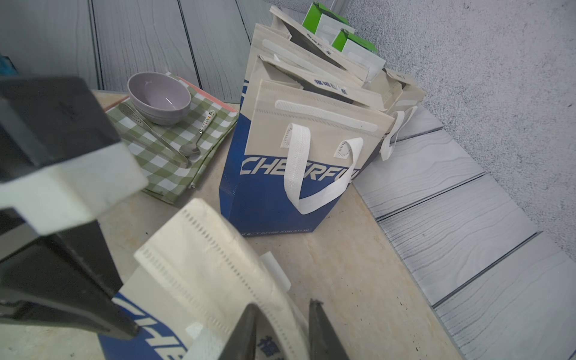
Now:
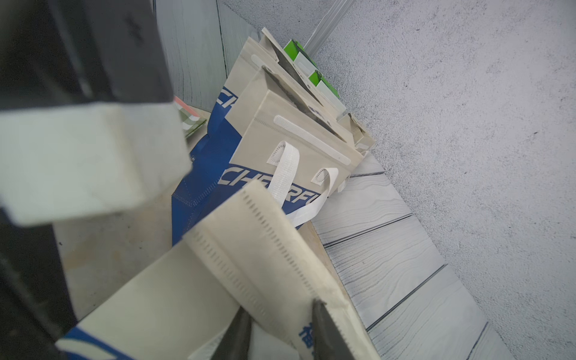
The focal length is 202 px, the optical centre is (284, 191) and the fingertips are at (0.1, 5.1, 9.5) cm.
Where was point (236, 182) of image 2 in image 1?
[257, 170]
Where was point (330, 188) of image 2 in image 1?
[355, 160]
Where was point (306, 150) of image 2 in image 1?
[320, 126]
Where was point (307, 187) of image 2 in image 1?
[331, 163]
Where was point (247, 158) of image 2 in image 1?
[261, 147]
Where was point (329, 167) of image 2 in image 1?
[351, 138]
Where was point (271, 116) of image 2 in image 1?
[272, 103]
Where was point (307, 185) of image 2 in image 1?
[330, 161]
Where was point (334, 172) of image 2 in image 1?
[357, 143]
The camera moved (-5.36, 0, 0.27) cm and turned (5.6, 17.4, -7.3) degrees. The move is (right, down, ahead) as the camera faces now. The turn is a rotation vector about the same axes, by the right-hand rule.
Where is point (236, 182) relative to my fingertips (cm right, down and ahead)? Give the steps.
Same point in image 1: (257, 170)
Lens distortion: small
Corrected for the turn = (257, 170) rotated by (-5.6, -17.4, 7.3) degrees = (192, 181)
Shift in x = 192 - 236 = -44 px
Pixels from centre = 192 - 284 = -92 px
Depth = (focal length * move right - pixels from centre * move ahead) / shift = (202 * (-5.36) - (-92) * 0.27) / (-44) = (-1082.72 - (-24.84)) / (-44) = -1057.88 / (-44) = 24.0 cm
Right of the camera ≈ -5.7 cm
Down from the camera ≈ -0.9 cm
From the fingertips = (right, down, depth) - fingertips = (-5.7, -0.9, 24.0) - (0.1, 5.1, 9.5) = (-5.8, -6.0, 14.5) cm
Between the fingers? no
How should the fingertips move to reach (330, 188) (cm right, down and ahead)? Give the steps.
Same point in image 1: (355, 160)
Lens distortion: small
Corrected for the turn = (355, 160) rotated by (-5.6, -17.4, 7.3) degrees = (293, 186)
Shift in x = 293 - 330 = -37 px
Pixels from centre = 293 - 284 = 9 px
Depth = (focal length * move right - pixels from centre * move ahead) / shift = (202 * (-5.36) - 9 * 0.27) / (-37) = (-1082.72 - 2.43) / (-37) = -1085.15 / (-37) = 29.3 cm
Right of the camera = (x - centre x) * depth / focal length = (330 - 284) * 29.3 / 202 = 6.7 cm
Down from the camera = (y - centre y) * depth / focal length = (188 - 191) * 29.3 / 202 = -0.4 cm
From the fingertips = (right, down, depth) - fingertips = (6.7, -0.4, 29.3) - (0.1, 5.1, 9.5) = (6.6, -5.5, 19.8) cm
Between the fingers? no
